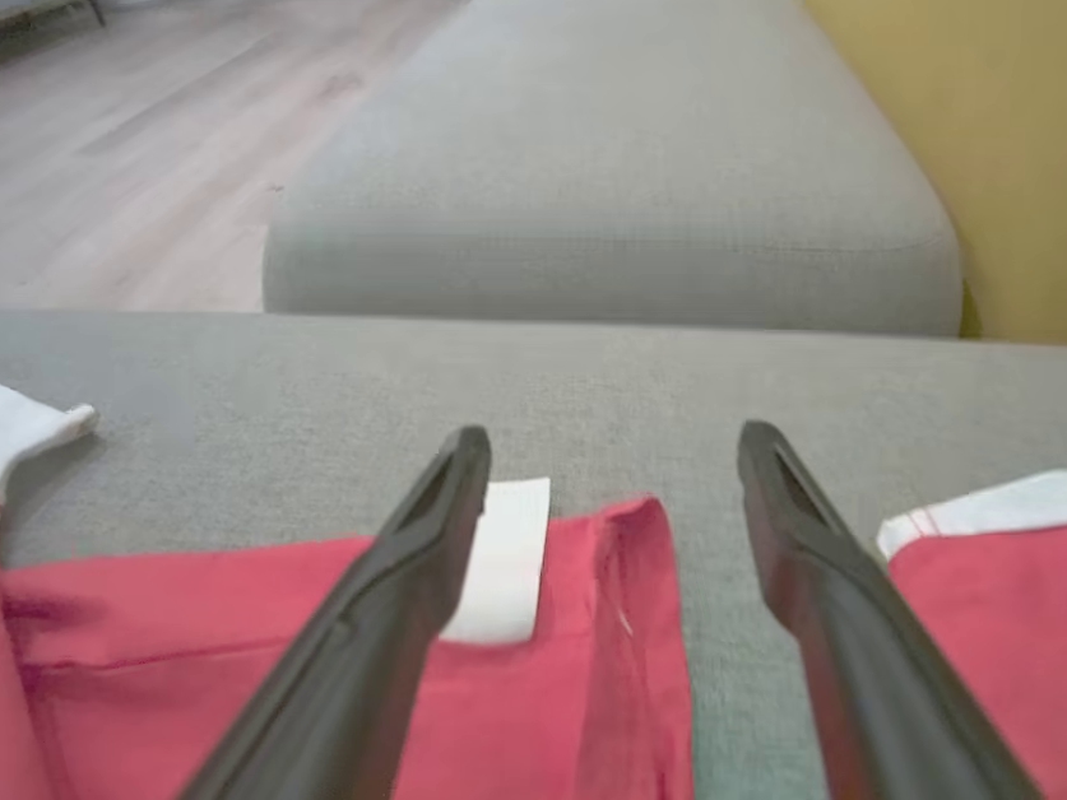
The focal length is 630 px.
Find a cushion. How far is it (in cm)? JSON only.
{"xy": [627, 161], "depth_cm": 48.5}
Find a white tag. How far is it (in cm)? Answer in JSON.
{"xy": [496, 607], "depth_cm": 17.0}
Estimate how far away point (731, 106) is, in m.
0.56
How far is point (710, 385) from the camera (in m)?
0.28
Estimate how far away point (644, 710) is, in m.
0.15
